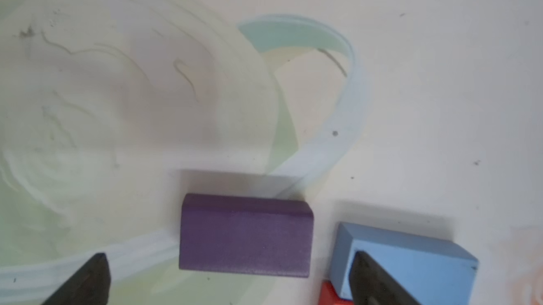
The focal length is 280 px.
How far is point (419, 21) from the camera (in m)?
0.133
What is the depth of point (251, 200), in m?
0.136
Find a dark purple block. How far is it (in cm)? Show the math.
Position in the image: (246, 235)
Opposite edges: (181, 231), (311, 240)
Size in the image = sqrt((311 - 181)^2 + (240 - 231)^2) = 130 px
Physical size ≈ 6.0 cm
Depth = focal length * physical size / size in the image = 280 * 6.0 / 130 = 12.9 cm
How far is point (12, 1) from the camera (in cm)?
12.9
